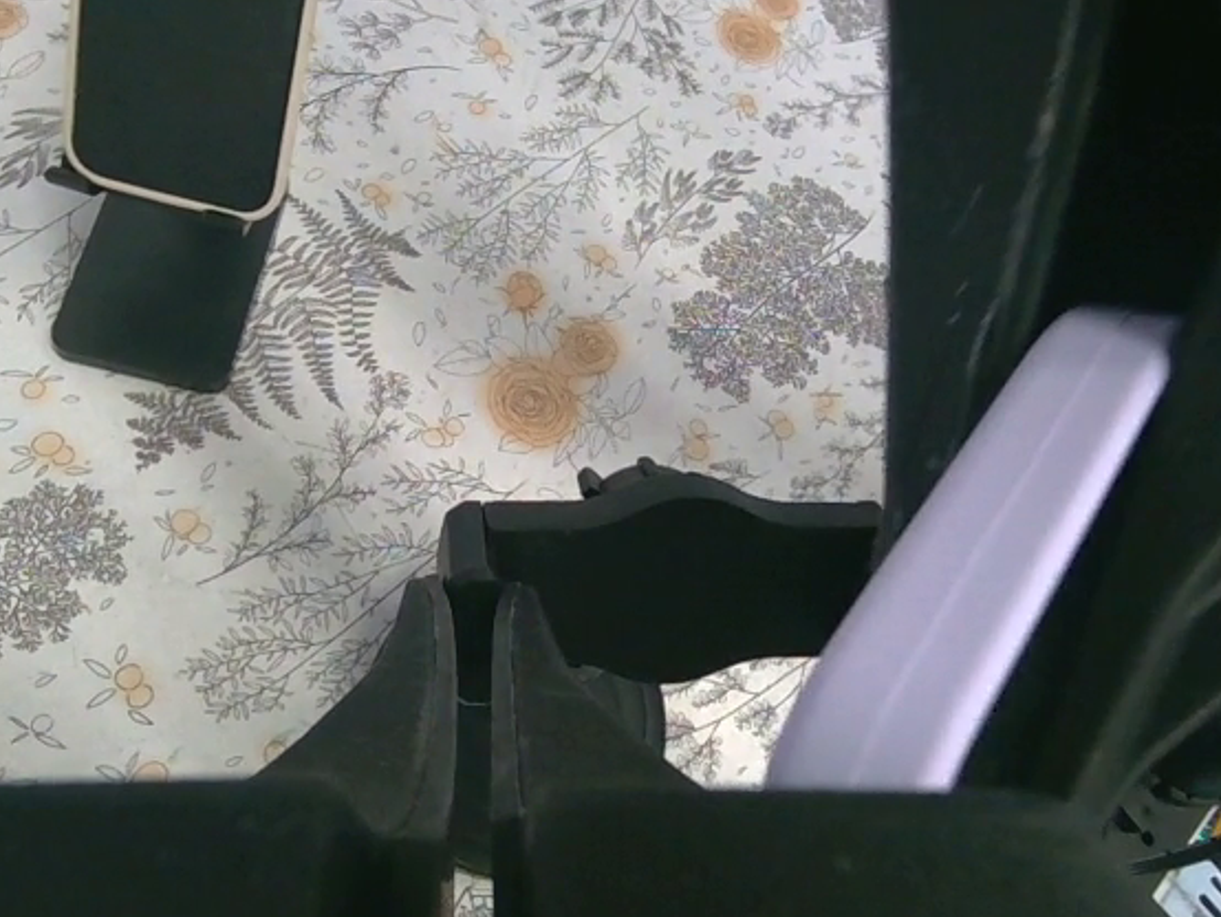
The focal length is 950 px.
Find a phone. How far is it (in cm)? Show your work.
Location: (192, 12)
Opposite edges: (69, 73), (301, 84)
Size in pixels = √((301 - 69)² + (84 - 73)²) = 232 px
Actual size ≈ 7.6 cm
Depth = focal length · actual size / size in pixels = 950 · 7.6 / 232 = 31.1 cm
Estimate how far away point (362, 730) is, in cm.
8.8
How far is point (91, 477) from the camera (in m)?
0.359
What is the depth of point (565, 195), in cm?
46.3
